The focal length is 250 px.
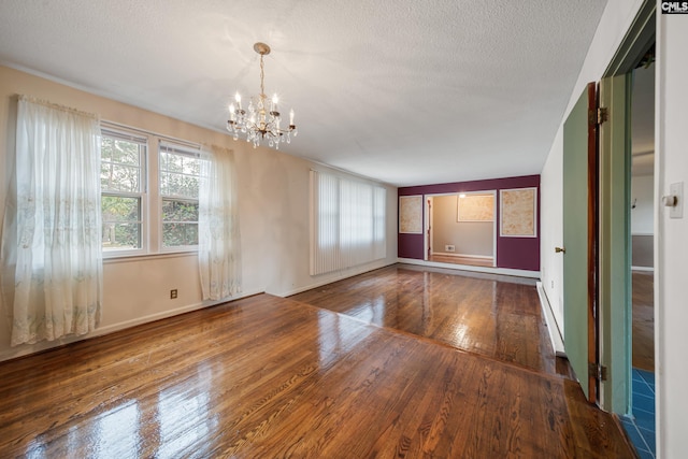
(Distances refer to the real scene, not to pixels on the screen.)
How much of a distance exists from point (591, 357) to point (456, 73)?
2.15 metres

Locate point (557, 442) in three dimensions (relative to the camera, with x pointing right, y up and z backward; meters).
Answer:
(1.08, -1.08, -1.28)

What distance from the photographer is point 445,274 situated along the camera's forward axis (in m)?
6.20

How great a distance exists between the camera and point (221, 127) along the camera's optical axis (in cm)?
331

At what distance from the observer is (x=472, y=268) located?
265 inches

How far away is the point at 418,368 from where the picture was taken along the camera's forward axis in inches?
77.2

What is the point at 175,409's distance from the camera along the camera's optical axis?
1548 mm

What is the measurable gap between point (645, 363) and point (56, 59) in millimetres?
5191

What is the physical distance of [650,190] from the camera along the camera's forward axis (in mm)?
5391

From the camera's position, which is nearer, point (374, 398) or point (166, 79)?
point (374, 398)

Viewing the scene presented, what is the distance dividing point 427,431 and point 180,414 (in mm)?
1433

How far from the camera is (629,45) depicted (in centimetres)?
117

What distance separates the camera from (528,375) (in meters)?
1.83

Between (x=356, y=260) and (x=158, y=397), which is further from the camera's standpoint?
(x=356, y=260)

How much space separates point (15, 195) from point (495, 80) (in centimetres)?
405

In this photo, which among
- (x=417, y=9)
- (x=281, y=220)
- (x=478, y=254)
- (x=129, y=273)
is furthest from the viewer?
(x=478, y=254)

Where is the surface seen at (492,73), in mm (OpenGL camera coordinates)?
(1196, 1252, -2027)

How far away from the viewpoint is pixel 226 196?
11.1ft

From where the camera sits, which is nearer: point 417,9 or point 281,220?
point 417,9

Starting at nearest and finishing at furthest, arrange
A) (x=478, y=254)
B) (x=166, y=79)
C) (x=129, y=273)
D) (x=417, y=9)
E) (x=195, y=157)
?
(x=417, y=9)
(x=166, y=79)
(x=129, y=273)
(x=195, y=157)
(x=478, y=254)

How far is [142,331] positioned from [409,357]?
268cm

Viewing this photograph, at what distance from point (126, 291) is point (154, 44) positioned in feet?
7.79

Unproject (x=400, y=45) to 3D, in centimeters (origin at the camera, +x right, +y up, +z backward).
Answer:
(39, 125, -172)
